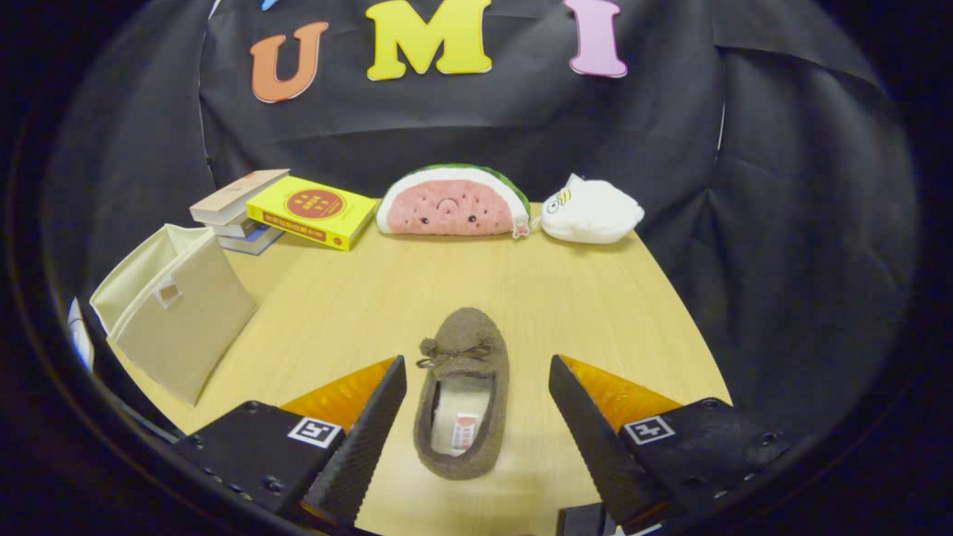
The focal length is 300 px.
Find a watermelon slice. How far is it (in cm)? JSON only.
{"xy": [453, 204], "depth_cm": 53.9}
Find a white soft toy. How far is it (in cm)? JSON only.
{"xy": [589, 212], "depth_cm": 50.0}
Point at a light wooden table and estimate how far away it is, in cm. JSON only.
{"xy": [587, 308], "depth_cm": 38.5}
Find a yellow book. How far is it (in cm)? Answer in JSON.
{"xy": [313, 210], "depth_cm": 54.4}
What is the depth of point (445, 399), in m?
0.248
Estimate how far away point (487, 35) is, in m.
0.622
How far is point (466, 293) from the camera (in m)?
0.425
